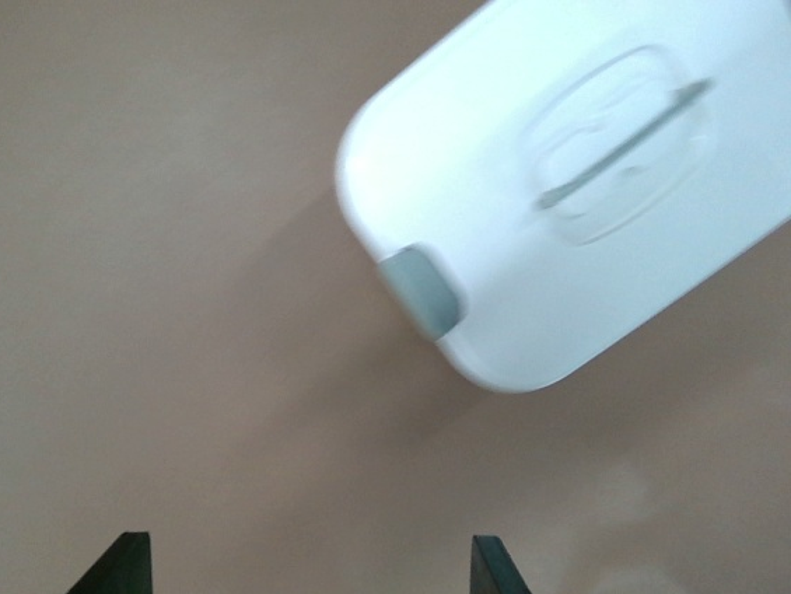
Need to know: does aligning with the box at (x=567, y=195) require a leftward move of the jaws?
No.
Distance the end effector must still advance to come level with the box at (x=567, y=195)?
About 21 cm.
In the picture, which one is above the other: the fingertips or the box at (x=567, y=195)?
The box at (x=567, y=195).
